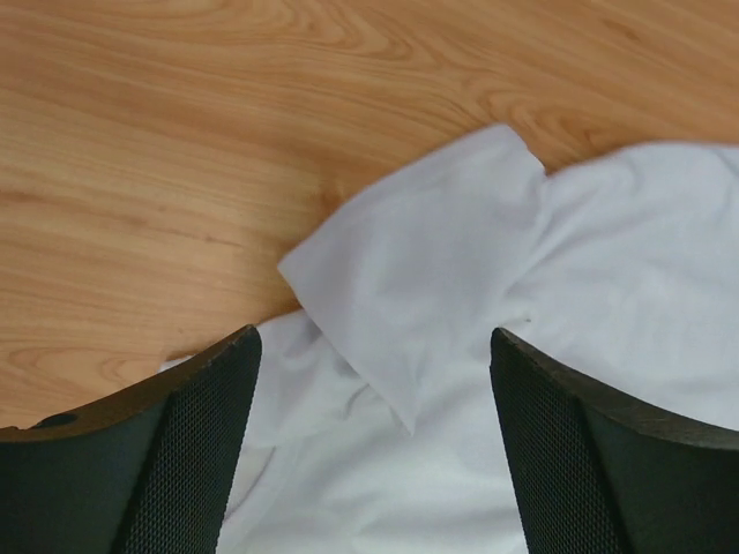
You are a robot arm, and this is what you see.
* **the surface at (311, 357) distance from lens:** 24.1 centimetres.
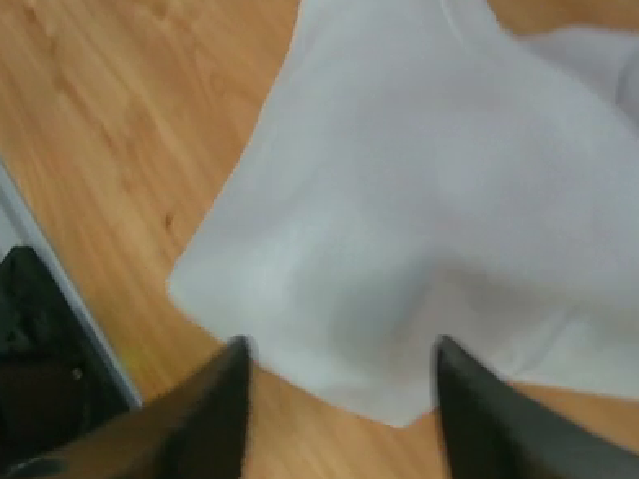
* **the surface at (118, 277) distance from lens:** 39.0 centimetres.
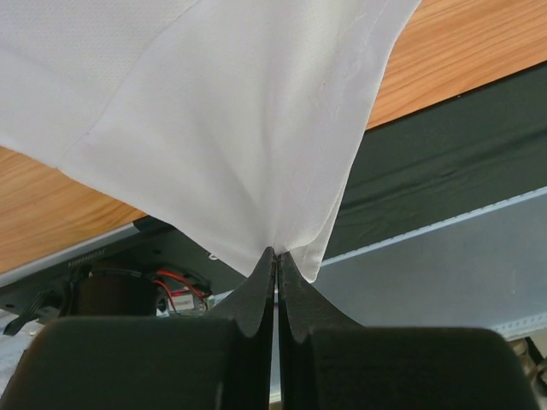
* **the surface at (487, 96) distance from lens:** 19.6 centimetres.
